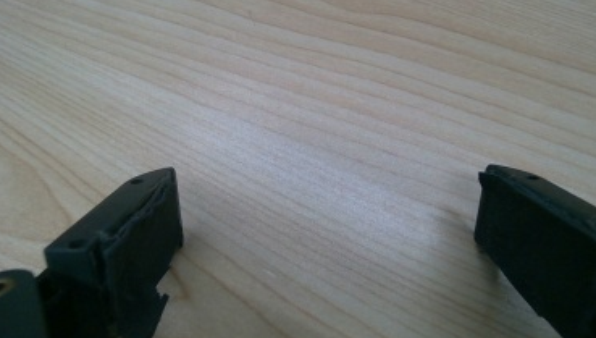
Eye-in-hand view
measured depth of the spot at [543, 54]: 13.5 cm
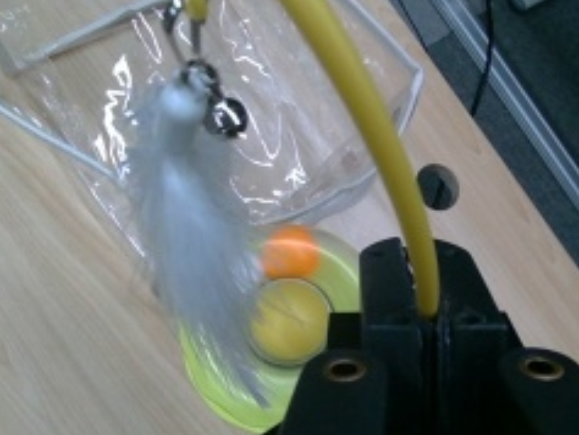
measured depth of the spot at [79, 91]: 48.7 cm
